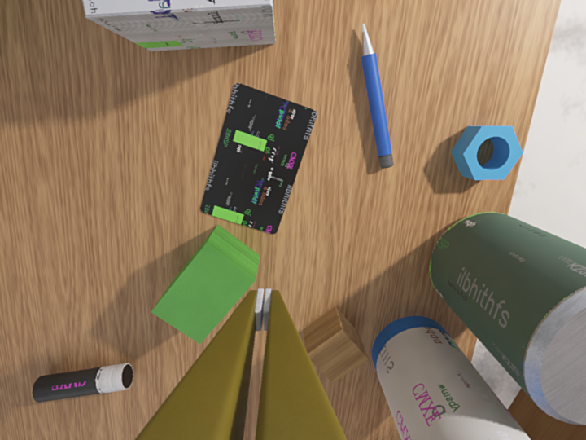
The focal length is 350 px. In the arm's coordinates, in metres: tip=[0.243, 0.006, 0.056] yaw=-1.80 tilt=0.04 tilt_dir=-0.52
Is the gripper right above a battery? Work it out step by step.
Battery: at (83, 382)
Spot straight below the gripper: (271, 230)
Gap right in the image ≈ -0.136 m
Gap up in the image ≈ -0.107 m
Image right, in the arm's axes = (cos(yaw), sin(yaw)) = (cos(-1.80), sin(-1.80)) = (-0.227, -0.974)
Image up, in the arm's axes = (-sin(yaw), cos(yaw)) = (0.974, -0.227)
Move = gap right × image right + gap up × image up = -0.136 × (-0.227, -0.974) + (-0.107) × (0.974, -0.227) = (-0.073, 0.157) m
Goal = tip + move = (0.243, 0.006) + (-0.073, 0.157) = (0.170, 0.163) m
Distance to move = √((-0.073)² + 0.157²) = 0.173 m
Lined up (within 0.02 m)? 0.173 ≥ 0.02, so no
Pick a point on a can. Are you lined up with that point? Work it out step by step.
Can: at (520, 304)
Spot straight below the gripper: (271, 230)
Gap right in the image ≈ 0.115 m
Gap up in the image ≈ -0.007 m
Image right, in the arm's axes = (cos(yaw), sin(yaw)) = (cos(-1.80), sin(-1.80)) = (-0.227, -0.974)
Image up, in the arm's axes = (-sin(yaw), cos(yaw)) = (0.974, -0.227)
Move = gap right × image right + gap up × image up = 0.115 × (-0.227, -0.974) + (-0.007) × (0.974, -0.227) = (-0.033, -0.110) m
Goal = tip + move = (0.243, 0.006) + (-0.033, -0.110) = (0.210, -0.104) m
Distance to move = √((-0.033)² + (-0.110)²) = 0.115 m
Lined up (within 0.02 m)? 0.115 ≥ 0.02, so no
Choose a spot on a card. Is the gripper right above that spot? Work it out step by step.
Card: at (257, 158)
Spot straight below the gripper: (271, 230)
Gap right in the image ≈ -0.008 m
Gap up in the image ≈ 0.048 m
Image right, in the arm's axes = (cos(yaw), sin(yaw)) = (cos(-1.80), sin(-1.80)) = (-0.227, -0.974)
Image up, in the arm's axes = (-sin(yaw), cos(yaw)) = (0.974, -0.227)
Move = gap right × image right + gap up × image up = -0.008 × (-0.227, -0.974) + 0.048 × (0.974, -0.227) = (0.049, -0.003) m
Goal = tip + move = (0.243, 0.006) + (0.049, -0.003) = (0.292, 0.003) m
Distance to move = √(0.049² + (-0.003)²) = 0.049 m
Lined up (within 0.02 m)? 0.049 ≥ 0.02, so no
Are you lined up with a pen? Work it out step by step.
Pen: at (376, 102)
Spot straight below the gripper: (271, 230)
Gap right in the image ≈ 0.065 m
Gap up in the image ≈ 0.083 m
Image right, in the arm's axes = (cos(yaw), sin(yaw)) = (cos(-1.80), sin(-1.80)) = (-0.227, -0.974)
Image up, in the arm's axes = (-sin(yaw), cos(yaw)) = (0.974, -0.227)
Move = gap right × image right + gap up × image up = 0.065 × (-0.227, -0.974) + 0.083 × (0.974, -0.227) = (0.066, -0.082) m
Goal = tip + move = (0.243, 0.006) + (0.066, -0.082) = (0.309, -0.076) m
Distance to move = √(0.066² + (-0.082)²) = 0.105 m
Lined up (within 0.02 m)? 0.105 ≥ 0.02, so no
